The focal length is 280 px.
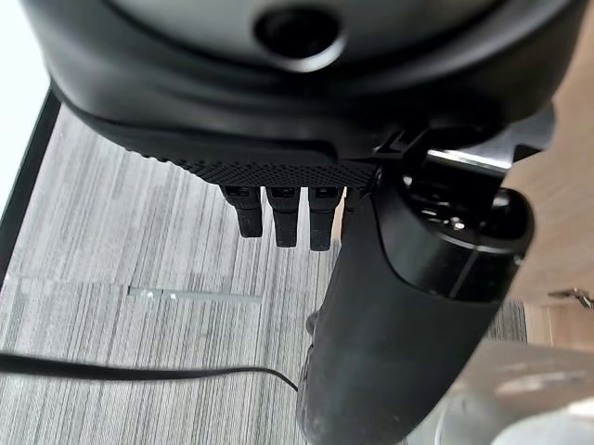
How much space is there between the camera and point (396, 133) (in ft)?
0.173

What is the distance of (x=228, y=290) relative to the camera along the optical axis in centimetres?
58.7

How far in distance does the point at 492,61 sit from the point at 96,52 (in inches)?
2.33

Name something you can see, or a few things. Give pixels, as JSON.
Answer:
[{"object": "grey carpet", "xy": [139, 232]}]

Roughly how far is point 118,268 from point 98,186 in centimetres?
21.5

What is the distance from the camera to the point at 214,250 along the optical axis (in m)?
0.612

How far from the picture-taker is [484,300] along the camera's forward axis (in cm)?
5.4

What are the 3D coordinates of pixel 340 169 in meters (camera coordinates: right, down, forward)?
(0.007, -0.016, 0.068)

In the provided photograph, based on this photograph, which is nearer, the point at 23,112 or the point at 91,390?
the point at 91,390

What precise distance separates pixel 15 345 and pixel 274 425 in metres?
0.571

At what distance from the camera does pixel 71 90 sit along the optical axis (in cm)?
4.9

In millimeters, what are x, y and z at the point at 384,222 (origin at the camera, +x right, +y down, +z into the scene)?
(15, -2, 56)

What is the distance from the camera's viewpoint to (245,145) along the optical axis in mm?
56

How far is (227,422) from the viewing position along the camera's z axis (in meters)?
0.523

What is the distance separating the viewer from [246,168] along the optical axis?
2.85 inches

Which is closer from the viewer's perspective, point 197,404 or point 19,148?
point 197,404

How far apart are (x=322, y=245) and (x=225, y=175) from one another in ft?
0.354

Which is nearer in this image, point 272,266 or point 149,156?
point 149,156
